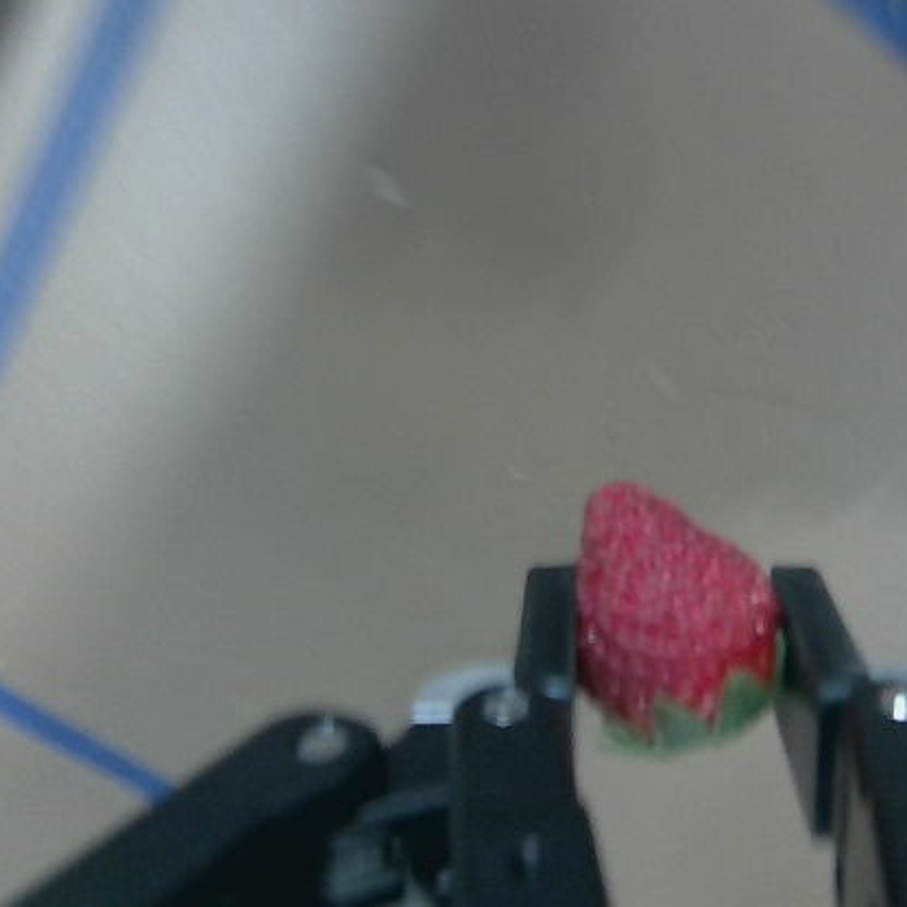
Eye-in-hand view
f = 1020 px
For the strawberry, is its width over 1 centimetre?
Yes
